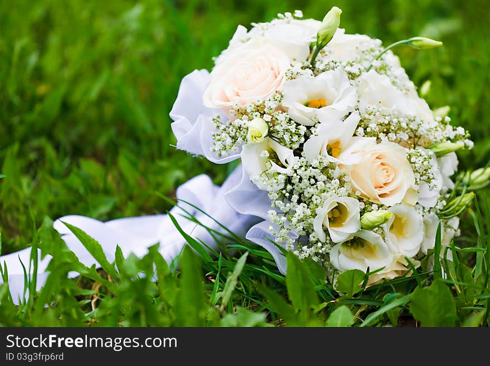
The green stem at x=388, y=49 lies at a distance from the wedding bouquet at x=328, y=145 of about 98 mm.
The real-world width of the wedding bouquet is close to 226 mm.
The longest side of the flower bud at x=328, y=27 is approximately 33 mm.
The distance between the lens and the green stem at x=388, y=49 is 659 mm.
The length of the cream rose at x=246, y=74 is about 74 mm.
